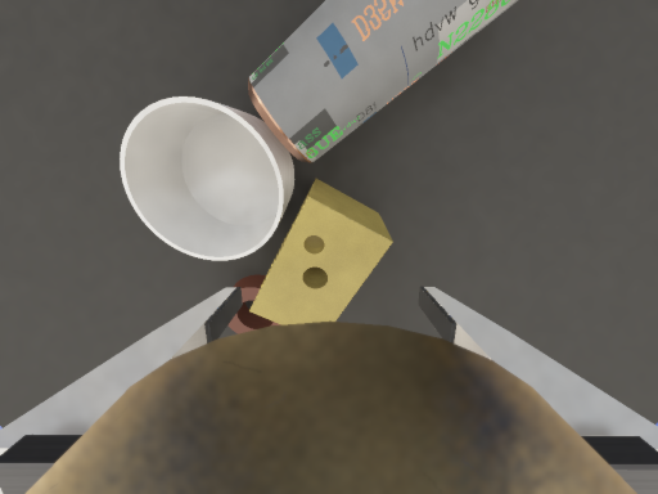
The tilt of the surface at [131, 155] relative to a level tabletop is 88 degrees.
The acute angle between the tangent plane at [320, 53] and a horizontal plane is 17 degrees.
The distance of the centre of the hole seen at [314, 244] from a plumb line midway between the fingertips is 2.3 centimetres.
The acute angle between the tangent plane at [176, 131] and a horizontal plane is 87 degrees.
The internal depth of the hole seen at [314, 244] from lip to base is 0.8 centimetres.
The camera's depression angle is 65 degrees.
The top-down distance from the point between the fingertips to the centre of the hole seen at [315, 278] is 1.0 centimetres.
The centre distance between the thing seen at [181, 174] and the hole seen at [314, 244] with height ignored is 6.6 centimetres.
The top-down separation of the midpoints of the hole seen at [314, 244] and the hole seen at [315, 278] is 2.2 centimetres.
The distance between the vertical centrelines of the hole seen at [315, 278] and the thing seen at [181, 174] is 7.9 centimetres.
